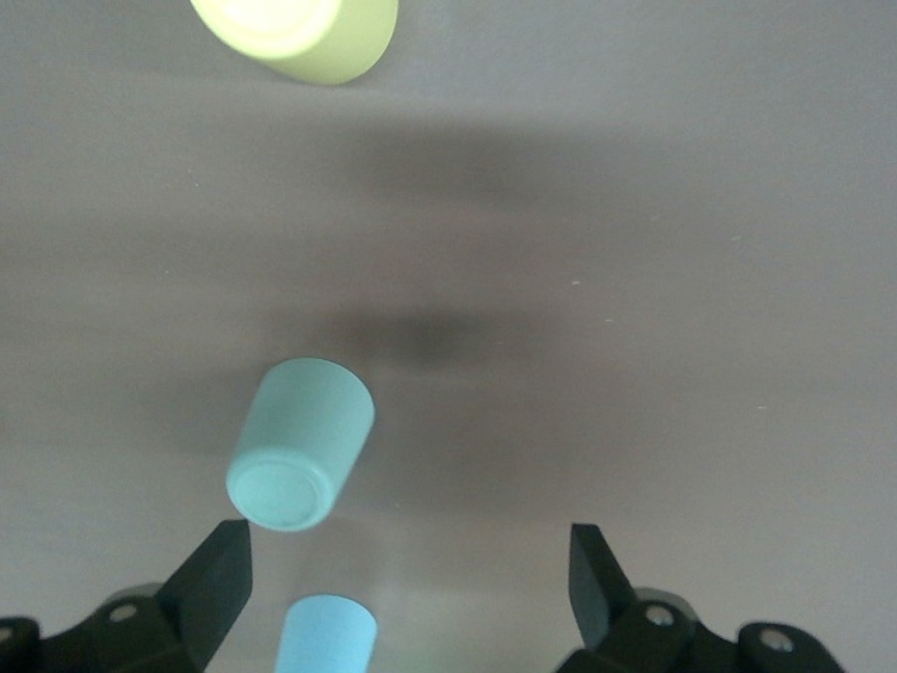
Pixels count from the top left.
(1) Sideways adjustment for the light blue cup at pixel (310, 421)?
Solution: left by 65 mm
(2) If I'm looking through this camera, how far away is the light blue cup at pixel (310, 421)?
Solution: 297 mm
